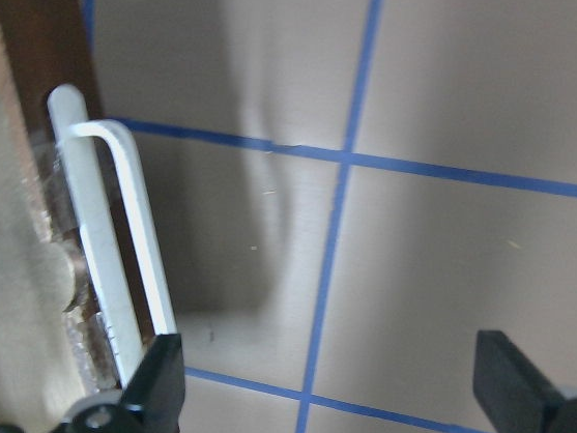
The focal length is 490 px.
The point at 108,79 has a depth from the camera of 42.3 centimetres.
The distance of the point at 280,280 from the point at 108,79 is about 23.2 centimetres.
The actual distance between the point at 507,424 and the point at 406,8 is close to 31.7 centimetres.
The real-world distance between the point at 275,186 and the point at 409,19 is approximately 16.8 centimetres.
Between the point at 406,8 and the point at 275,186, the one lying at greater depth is the point at 275,186.
